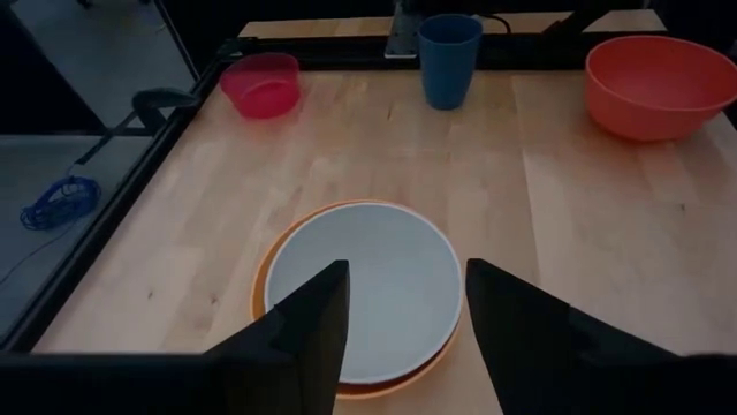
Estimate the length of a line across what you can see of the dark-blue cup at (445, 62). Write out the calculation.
Actual span ~ 6.8 cm
Edge pixels: (420, 62), (475, 62)
Span in the image = 475 - 420 = 55 px
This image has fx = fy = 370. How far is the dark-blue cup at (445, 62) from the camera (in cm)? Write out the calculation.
Depth = focal length * actual span / span in the image = 370 * 6.8 / 55 = 45.7 cm
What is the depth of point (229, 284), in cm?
38.2
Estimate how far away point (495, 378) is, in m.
0.087
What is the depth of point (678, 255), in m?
0.354
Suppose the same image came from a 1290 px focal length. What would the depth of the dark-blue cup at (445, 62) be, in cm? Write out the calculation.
Depth = focal length * actual span / span in the image = 1290 * 6.8 / 55 = 159.5 cm
